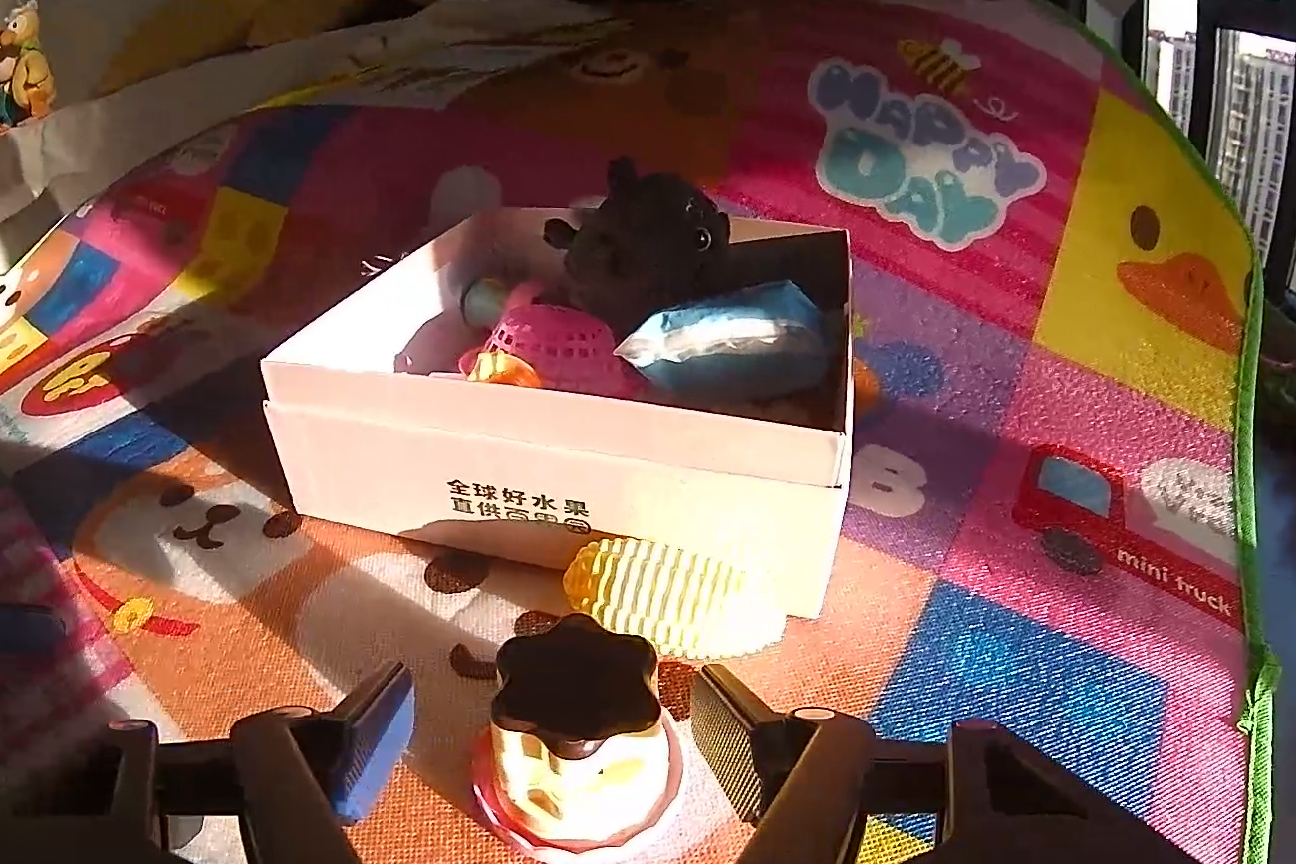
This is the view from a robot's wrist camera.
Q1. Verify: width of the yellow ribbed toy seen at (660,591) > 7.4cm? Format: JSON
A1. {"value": false}

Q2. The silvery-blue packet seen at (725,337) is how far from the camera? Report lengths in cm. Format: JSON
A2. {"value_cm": 24.7}

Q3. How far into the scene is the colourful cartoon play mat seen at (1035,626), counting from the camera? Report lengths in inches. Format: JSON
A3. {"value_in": 8.2}

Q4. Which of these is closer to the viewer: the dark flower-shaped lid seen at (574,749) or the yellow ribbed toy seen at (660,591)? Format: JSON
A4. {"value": "dark flower-shaped lid"}

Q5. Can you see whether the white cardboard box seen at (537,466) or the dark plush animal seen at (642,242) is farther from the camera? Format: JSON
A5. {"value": "dark plush animal"}

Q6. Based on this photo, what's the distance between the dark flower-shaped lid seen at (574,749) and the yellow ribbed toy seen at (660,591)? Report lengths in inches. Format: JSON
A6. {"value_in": 3.4}

